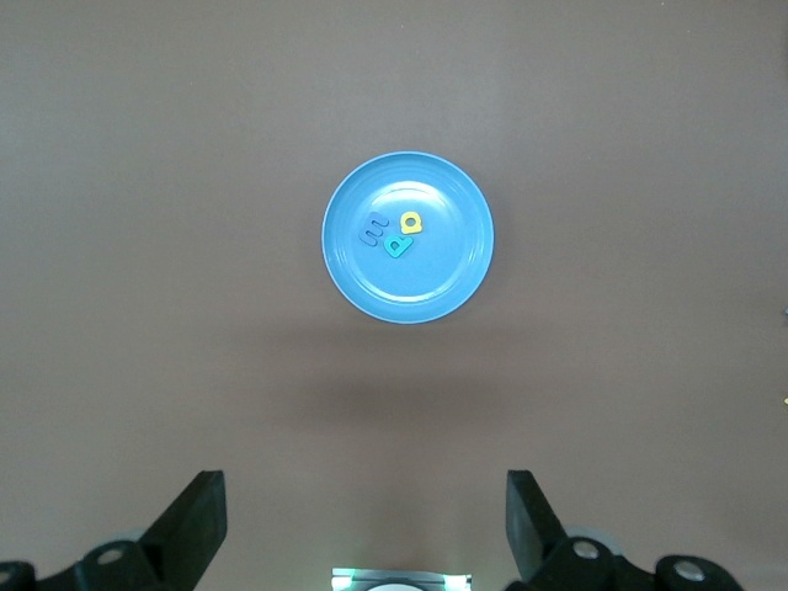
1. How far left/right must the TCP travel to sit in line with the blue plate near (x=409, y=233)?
Roughly 23 millimeters right for the blue plate.
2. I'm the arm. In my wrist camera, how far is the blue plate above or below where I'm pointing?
Shift 106 millimeters up to line up.
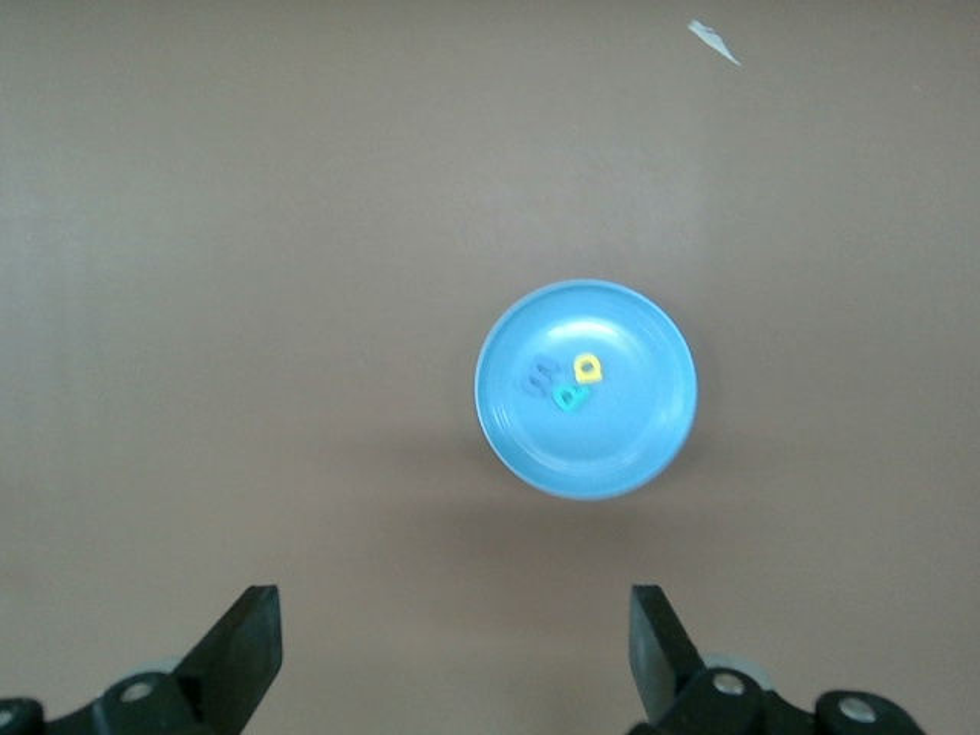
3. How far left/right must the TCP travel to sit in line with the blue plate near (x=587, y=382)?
Roughly 94 millimeters right for the blue plate.
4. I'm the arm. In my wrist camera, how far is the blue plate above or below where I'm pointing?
Shift 22 millimeters up to line up.
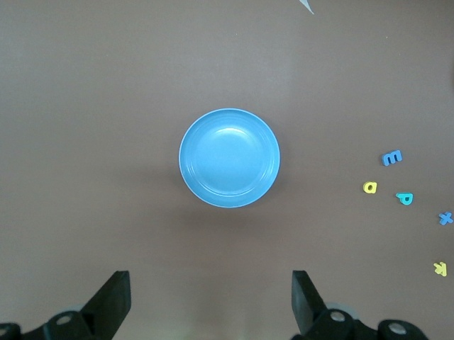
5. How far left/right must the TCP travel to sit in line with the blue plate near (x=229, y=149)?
Roughly 10 millimeters right for the blue plate.
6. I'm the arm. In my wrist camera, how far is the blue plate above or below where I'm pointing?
Shift 76 millimeters up to line up.
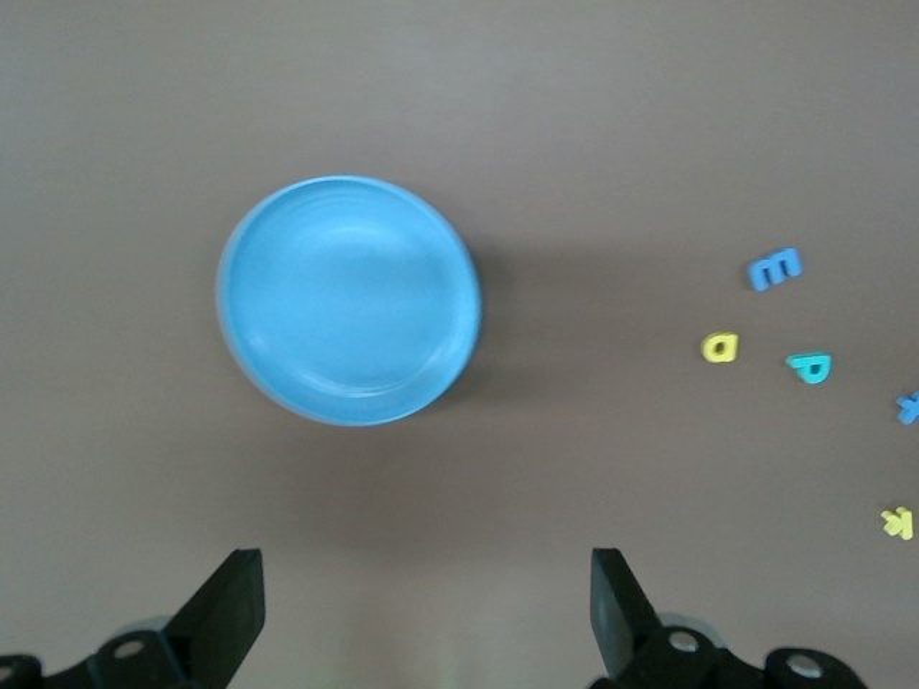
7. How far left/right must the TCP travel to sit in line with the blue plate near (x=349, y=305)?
Roughly 80 millimeters left for the blue plate.
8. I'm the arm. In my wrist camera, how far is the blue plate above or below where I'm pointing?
Shift 74 millimeters up to line up.
